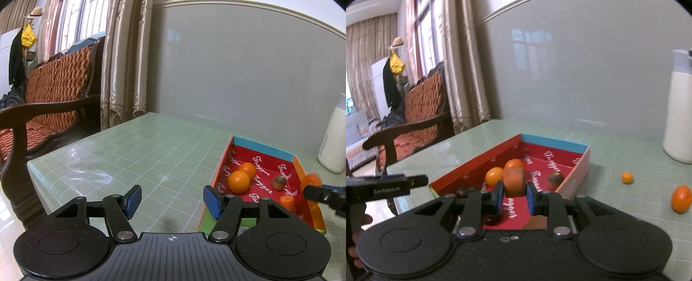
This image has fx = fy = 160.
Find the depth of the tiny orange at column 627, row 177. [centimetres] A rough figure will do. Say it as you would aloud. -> Twenty-four centimetres
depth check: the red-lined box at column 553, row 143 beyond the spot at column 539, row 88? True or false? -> False
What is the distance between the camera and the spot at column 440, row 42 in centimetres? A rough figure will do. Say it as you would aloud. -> One hundred twenty-two centimetres
